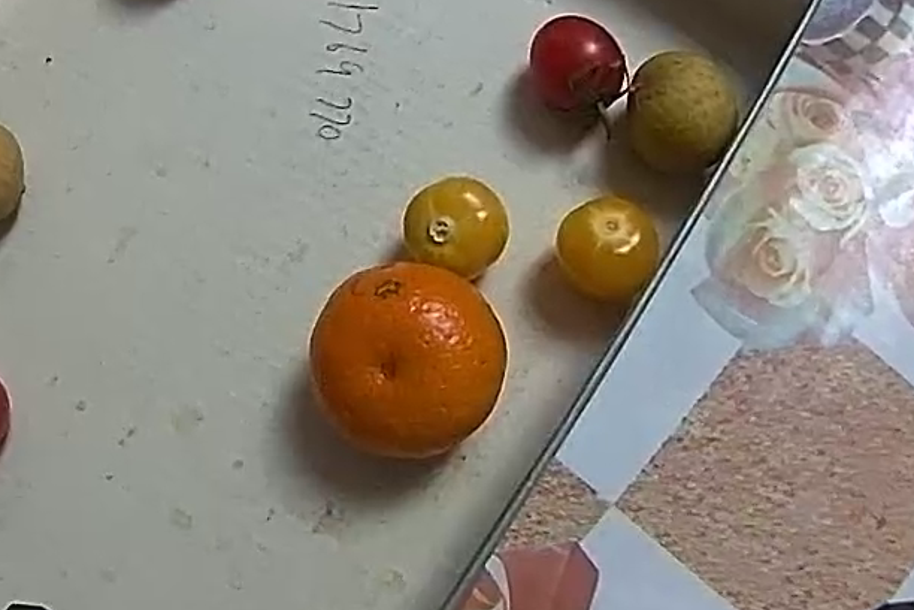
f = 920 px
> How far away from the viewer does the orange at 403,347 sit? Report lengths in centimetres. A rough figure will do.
About 17 cm.
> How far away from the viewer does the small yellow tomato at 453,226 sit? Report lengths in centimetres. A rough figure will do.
About 19 cm.
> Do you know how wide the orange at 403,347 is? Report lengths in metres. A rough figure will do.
Maybe 0.04 m.
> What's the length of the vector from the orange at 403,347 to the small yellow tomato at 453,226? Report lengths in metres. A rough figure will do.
0.03 m
